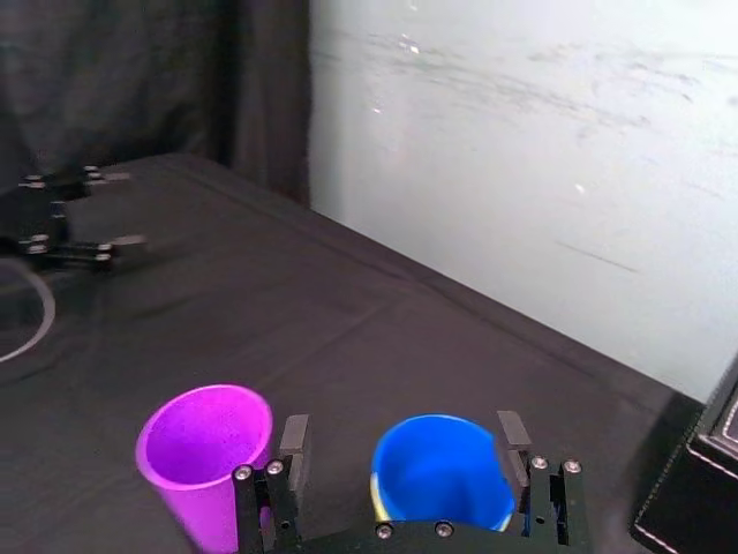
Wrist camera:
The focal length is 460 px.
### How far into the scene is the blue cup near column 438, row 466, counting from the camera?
The blue cup near column 438, row 466 sits 24.0 cm from the camera.

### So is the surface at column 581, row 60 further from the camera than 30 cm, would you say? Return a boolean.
true

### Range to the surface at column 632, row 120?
From the lens, the surface at column 632, row 120 is about 54.3 cm away.

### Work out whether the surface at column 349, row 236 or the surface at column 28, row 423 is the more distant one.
When the surface at column 349, row 236 and the surface at column 28, row 423 are compared by camera distance, the farther is the surface at column 349, row 236.

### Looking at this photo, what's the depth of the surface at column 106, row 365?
Looking through the camera, the surface at column 106, row 365 is about 38.0 cm away.

